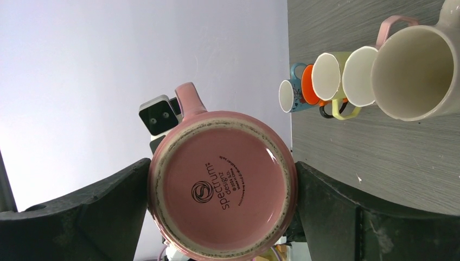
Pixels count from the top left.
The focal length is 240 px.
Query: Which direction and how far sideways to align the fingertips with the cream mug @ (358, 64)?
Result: It comes to 19.4 centimeters to the right.
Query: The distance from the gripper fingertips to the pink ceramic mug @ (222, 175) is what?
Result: My estimate: 2.9 centimeters.
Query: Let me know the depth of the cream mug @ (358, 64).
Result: I'd estimate 33.7 centimeters.
